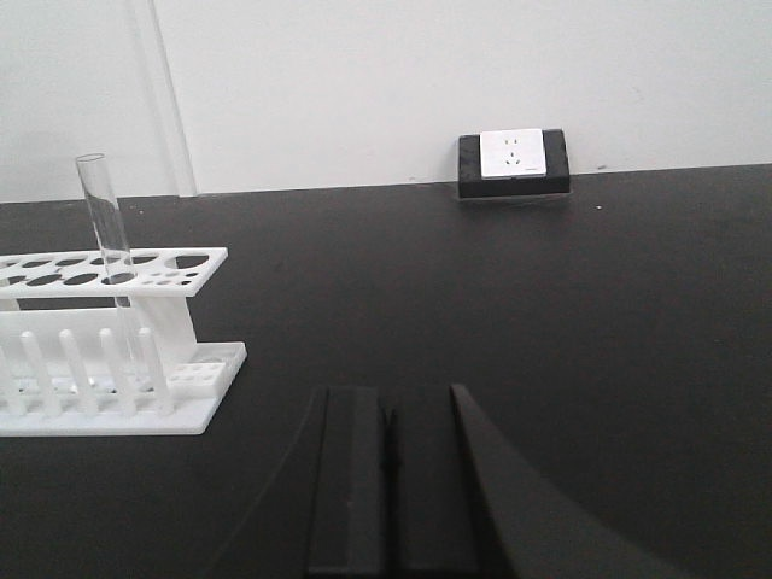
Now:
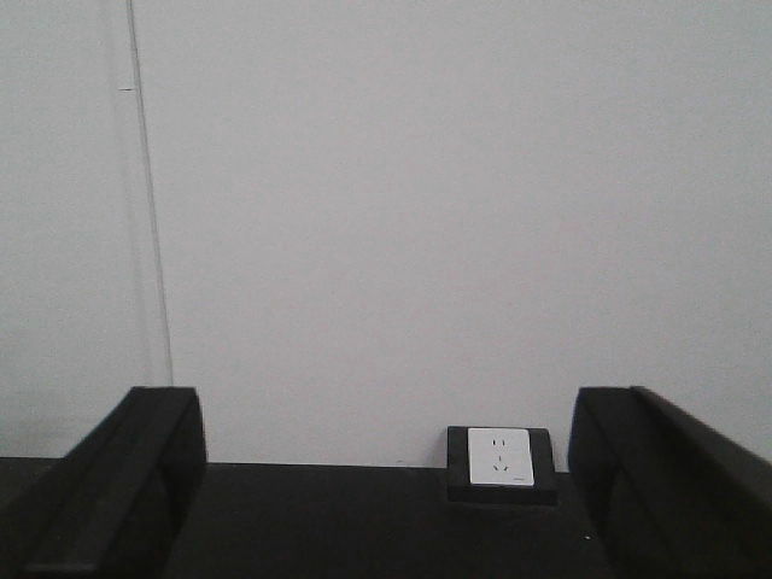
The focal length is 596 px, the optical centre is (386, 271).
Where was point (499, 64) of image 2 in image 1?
out of view
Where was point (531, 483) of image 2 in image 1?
[543, 171]
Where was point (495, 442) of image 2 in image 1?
[507, 141]
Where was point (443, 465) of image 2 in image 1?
[454, 175]
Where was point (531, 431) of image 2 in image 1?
[545, 131]
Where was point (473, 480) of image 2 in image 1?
[485, 175]
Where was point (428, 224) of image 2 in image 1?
out of view
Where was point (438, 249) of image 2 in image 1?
out of view
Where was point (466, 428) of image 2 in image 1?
[477, 135]
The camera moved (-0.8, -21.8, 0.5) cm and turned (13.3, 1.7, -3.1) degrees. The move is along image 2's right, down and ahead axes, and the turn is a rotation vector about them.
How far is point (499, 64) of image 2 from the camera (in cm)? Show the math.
In image 1: out of view, so can't triangulate
Depth by eye ≈ 79.1 cm
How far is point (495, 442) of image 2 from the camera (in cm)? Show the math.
In image 1: (507, 141)
Lens distortion: small
Without the rotation = (507, 141) rotated by (-13.3, -1.7, 3.1) degrees = (489, 288)
Disparity in y = 288 - 442 = -154 px
Pixels from centre = 288 - 271 = 17 px
Depth = (focal length * move down - pixels from centre * move ahead) / disparity = (596 * (-21.8) - 17 * 0.5) / (-154) = (-12992.8 - 8.5) / (-154) = -13001.3 / (-154) = 84.4 cm
